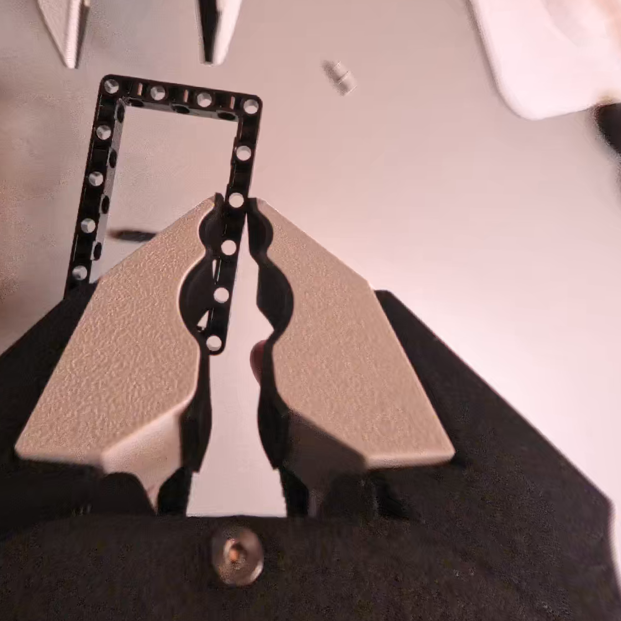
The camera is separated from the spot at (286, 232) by 4.4 in.
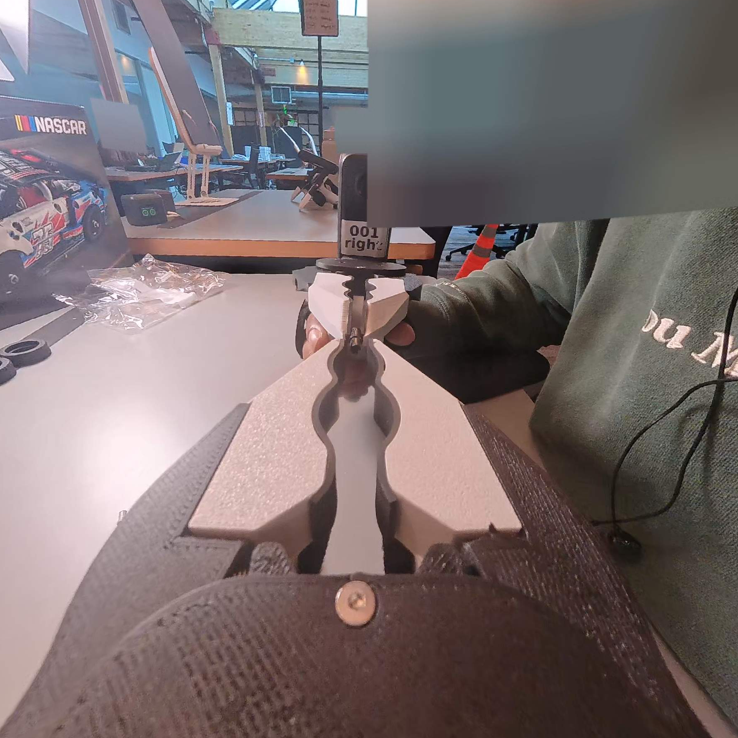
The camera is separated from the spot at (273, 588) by 2.0 in.
